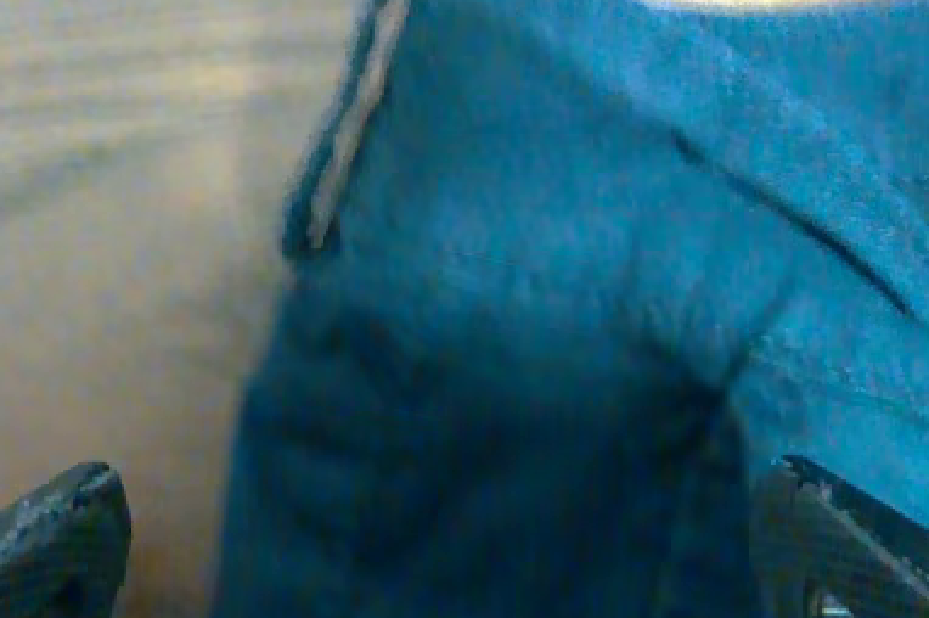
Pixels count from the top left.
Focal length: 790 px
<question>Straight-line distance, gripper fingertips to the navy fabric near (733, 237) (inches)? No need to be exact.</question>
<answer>Around 2in, I'd say.</answer>
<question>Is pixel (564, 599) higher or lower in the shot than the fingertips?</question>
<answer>In the shot, pixel (564, 599) appears lower than the fingertips.</answer>
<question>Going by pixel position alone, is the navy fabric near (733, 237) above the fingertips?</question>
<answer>Yes.</answer>
